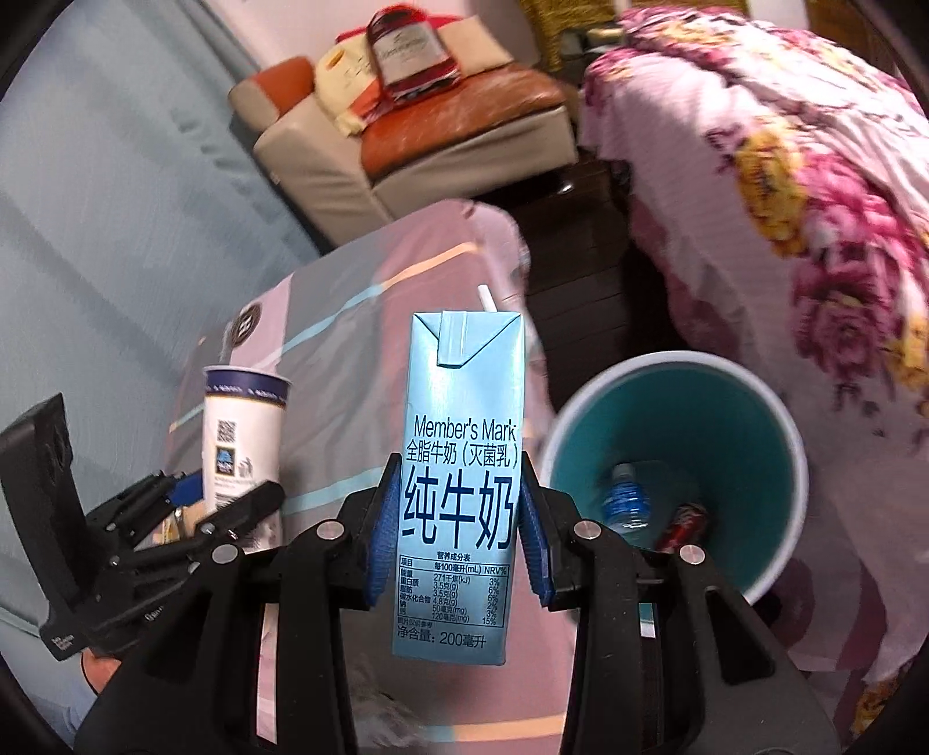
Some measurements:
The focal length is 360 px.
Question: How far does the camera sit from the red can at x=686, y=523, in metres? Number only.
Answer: 0.349

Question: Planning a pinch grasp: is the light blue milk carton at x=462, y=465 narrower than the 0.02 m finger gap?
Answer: Nope

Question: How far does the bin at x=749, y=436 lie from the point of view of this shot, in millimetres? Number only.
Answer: 246

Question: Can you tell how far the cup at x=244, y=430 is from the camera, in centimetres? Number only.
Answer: 16.4

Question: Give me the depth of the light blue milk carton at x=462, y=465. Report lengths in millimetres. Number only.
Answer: 103

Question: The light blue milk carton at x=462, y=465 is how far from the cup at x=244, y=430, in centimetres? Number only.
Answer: 13.0

